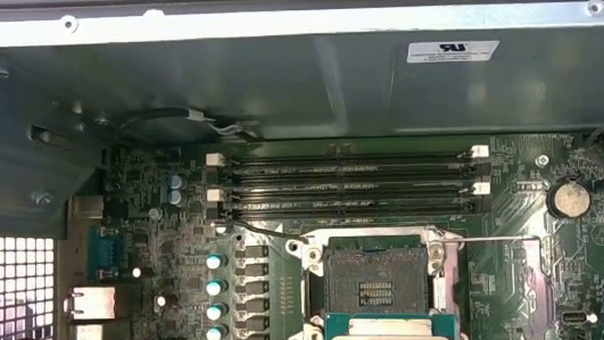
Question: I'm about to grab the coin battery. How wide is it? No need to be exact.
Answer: About 24 millimetres

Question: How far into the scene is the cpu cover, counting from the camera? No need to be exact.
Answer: About 250 millimetres

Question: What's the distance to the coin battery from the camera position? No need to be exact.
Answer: About 256 millimetres

